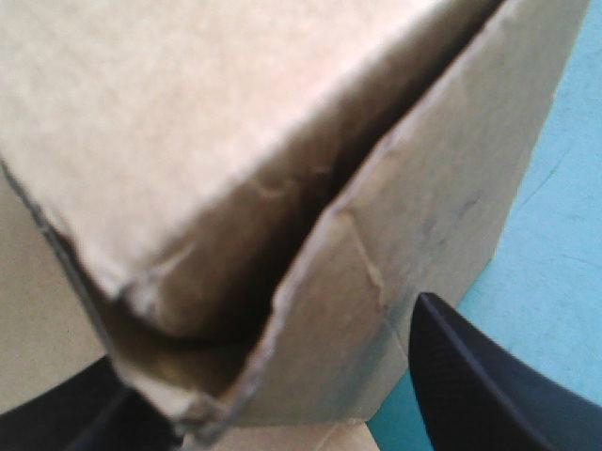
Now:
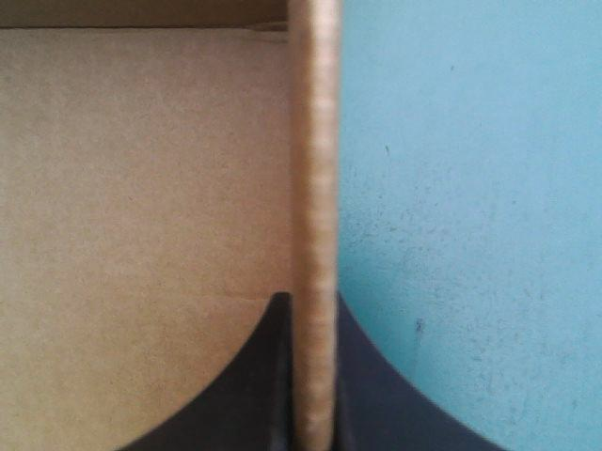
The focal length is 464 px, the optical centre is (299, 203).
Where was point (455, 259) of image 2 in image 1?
out of view
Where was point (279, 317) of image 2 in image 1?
on the gripper
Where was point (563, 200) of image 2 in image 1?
out of view
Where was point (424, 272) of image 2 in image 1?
out of view
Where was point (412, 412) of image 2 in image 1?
on the gripper
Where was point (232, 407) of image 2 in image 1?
on the gripper
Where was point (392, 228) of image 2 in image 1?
out of view
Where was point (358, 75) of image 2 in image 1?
out of view
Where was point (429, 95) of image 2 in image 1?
out of view
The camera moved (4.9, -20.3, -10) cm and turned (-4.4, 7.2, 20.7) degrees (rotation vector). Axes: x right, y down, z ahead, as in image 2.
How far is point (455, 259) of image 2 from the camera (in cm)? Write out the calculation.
Same point in image 1: out of view, so can't triangulate
Estimated depth ≈ 35.8 cm
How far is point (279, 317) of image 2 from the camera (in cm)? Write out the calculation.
Same point in image 1: it moves with the camera, so can't triangulate
Estimated depth ≈ 10.2 cm
